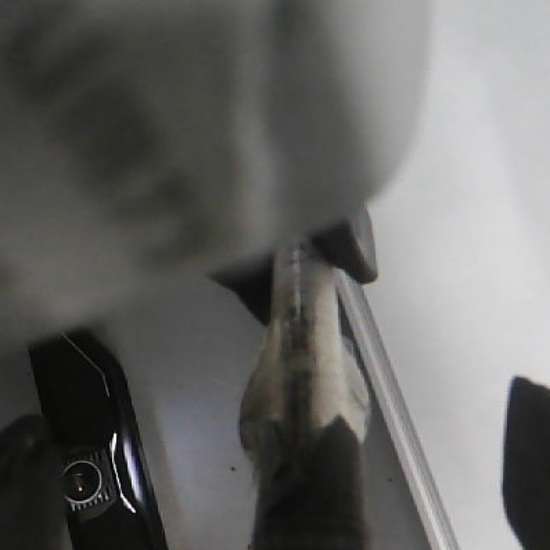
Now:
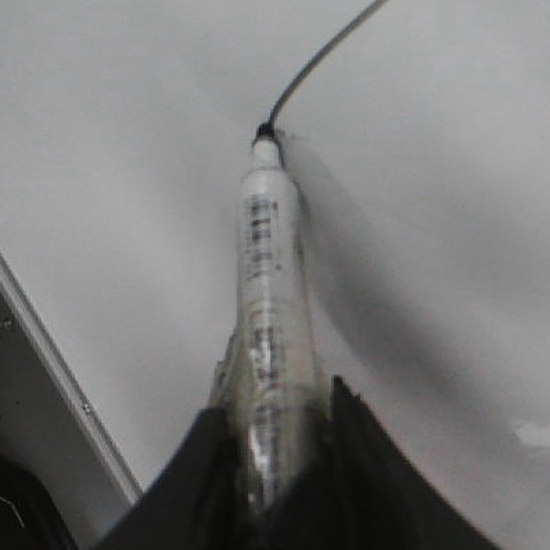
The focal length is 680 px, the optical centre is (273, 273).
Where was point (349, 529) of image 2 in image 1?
on the gripper
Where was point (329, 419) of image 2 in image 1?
on the gripper
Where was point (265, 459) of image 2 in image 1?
moved
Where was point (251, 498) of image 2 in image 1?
on the gripper
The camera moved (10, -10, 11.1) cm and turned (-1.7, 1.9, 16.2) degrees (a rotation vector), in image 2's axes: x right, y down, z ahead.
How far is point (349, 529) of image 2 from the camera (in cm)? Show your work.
Match in image 1: it moves with the camera, so can't triangulate
Estimated depth ≈ 8.0 cm
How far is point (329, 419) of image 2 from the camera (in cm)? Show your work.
Match in image 1: it moves with the camera, so can't triangulate
Estimated depth ≈ 10.6 cm
